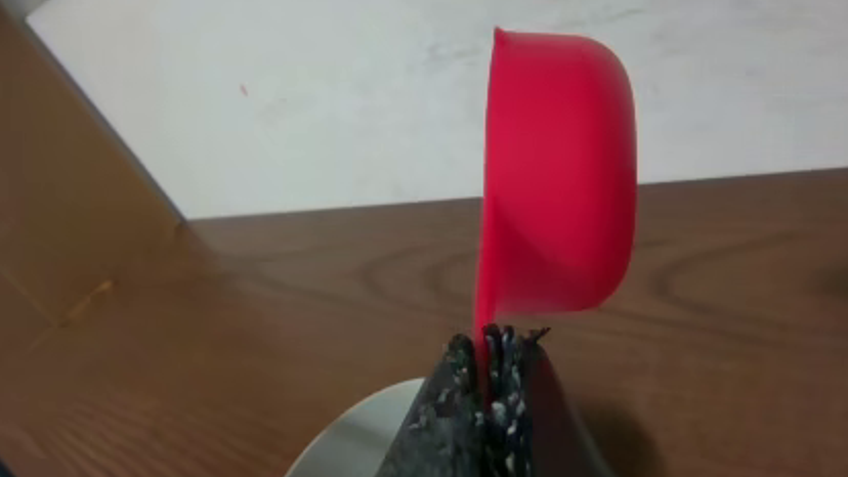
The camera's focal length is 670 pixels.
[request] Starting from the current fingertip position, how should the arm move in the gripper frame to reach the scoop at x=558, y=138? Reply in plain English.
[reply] To get to the scoop at x=558, y=138: 1.2 centimetres to the right, 3.5 centimetres up and 1.9 centimetres forward.
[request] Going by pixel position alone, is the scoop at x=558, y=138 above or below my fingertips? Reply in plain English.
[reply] The scoop at x=558, y=138 appears above the fingertips in the camera image.
